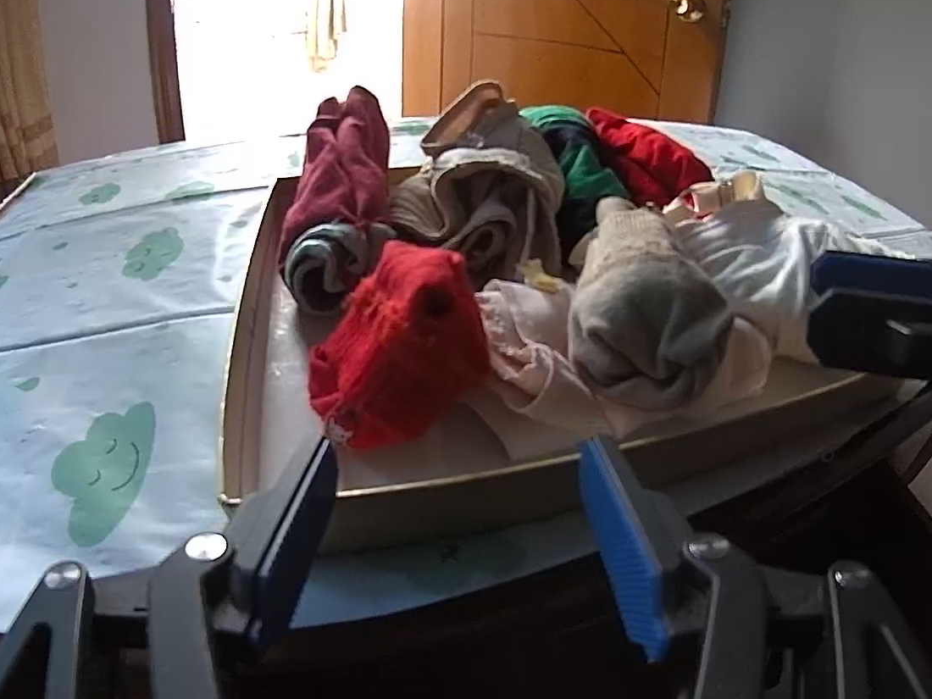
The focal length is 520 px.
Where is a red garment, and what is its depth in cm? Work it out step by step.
Location: (407, 346)
Endpoints: (343, 442), (464, 269)
Span in pixels = √((464 − 343)² + (442 − 269)²) = 211 px
Actual span ≈ 6.6 cm
Depth = focal length × actual span ÷ span in pixels = 520 × 6.6 ÷ 211 = 16.3 cm
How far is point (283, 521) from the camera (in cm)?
8.3
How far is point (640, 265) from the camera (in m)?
0.160
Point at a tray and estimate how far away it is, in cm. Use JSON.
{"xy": [445, 484], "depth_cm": 12.5}
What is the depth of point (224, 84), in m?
2.317
